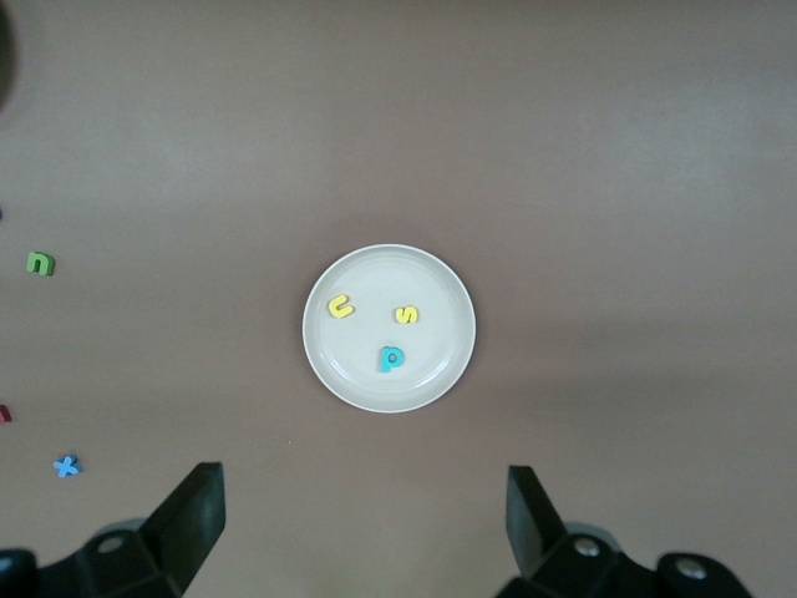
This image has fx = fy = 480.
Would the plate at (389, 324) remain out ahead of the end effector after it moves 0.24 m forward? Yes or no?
Yes
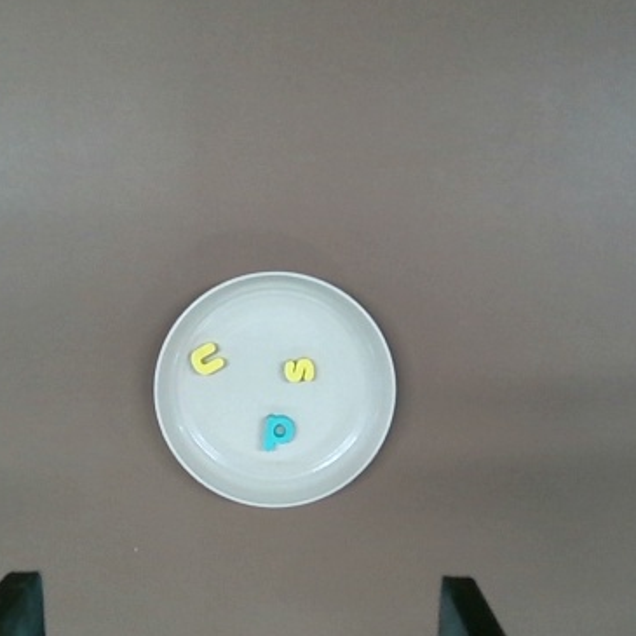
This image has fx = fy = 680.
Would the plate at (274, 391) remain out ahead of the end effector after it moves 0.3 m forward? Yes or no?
Yes
